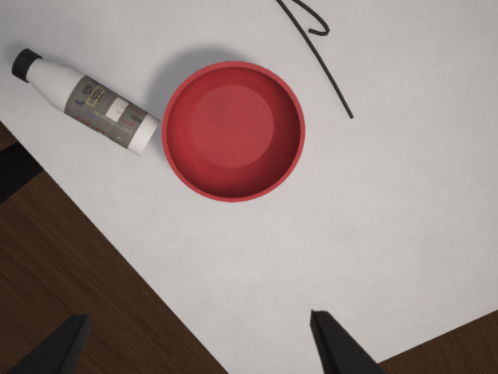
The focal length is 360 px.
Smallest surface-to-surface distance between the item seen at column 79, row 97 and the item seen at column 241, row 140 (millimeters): 7
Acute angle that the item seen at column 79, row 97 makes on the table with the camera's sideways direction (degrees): 34
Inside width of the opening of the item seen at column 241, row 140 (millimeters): 137
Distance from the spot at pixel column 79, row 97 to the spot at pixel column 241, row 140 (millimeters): 172
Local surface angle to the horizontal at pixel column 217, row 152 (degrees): 0
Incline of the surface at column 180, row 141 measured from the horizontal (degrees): 48
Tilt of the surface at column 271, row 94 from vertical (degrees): 47
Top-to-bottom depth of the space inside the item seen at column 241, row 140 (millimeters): 38
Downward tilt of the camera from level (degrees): 66
